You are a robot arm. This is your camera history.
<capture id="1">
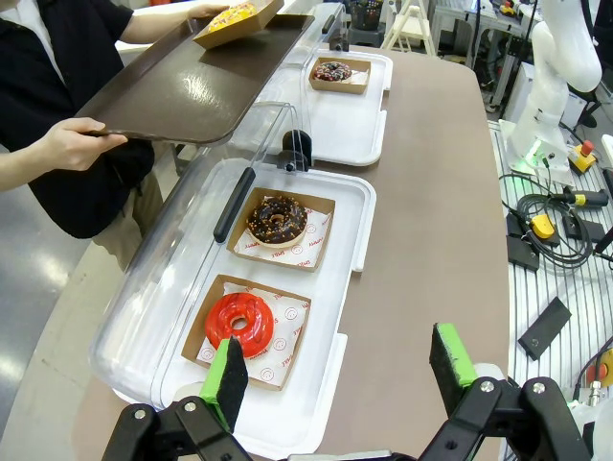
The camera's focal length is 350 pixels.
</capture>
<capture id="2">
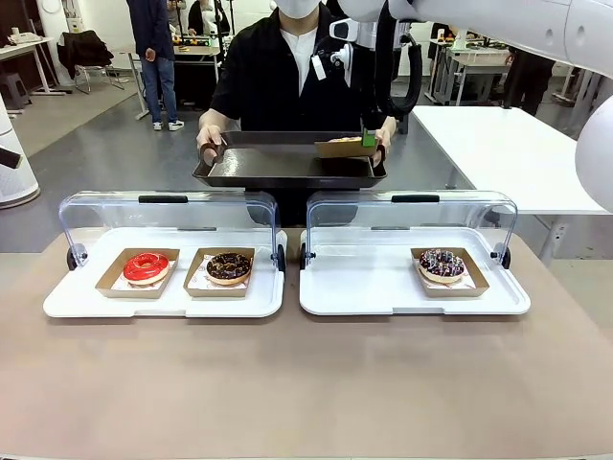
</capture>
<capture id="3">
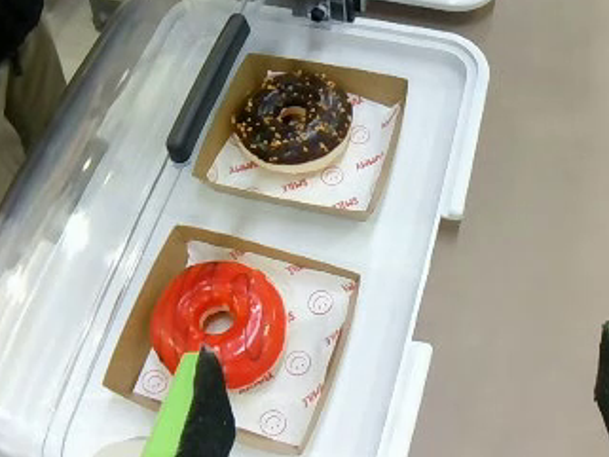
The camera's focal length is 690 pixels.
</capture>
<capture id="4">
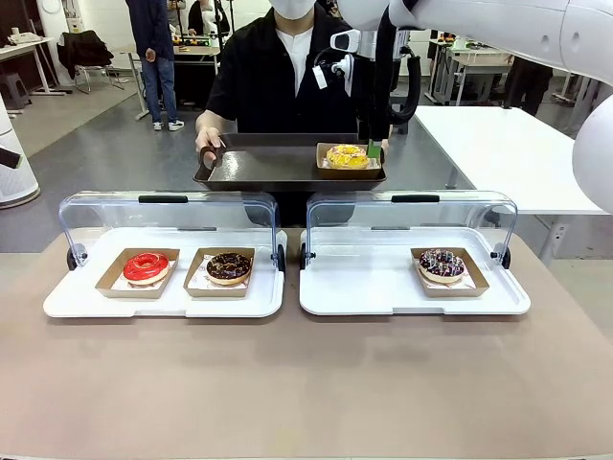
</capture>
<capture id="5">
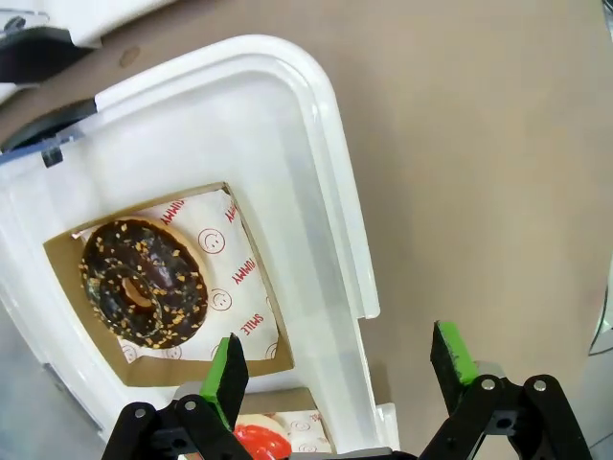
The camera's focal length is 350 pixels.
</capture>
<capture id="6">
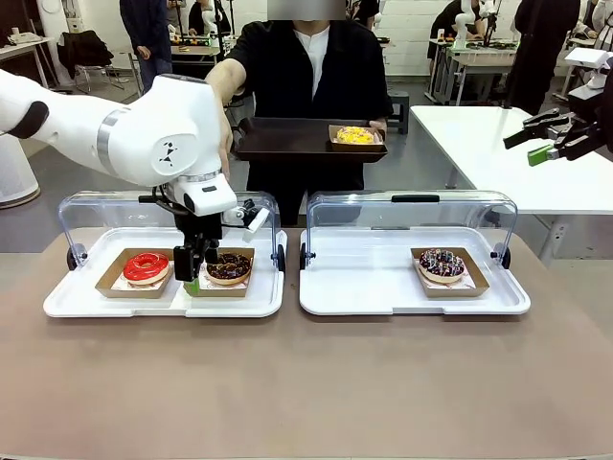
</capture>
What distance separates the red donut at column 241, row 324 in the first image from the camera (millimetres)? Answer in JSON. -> {"estimate_mm": 450}
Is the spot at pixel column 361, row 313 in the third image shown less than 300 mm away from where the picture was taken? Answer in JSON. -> {"estimate": false}
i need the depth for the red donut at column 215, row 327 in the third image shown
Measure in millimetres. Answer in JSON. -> {"estimate_mm": 465}
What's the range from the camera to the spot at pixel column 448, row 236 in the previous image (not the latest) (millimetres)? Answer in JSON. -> {"estimate_mm": 226}
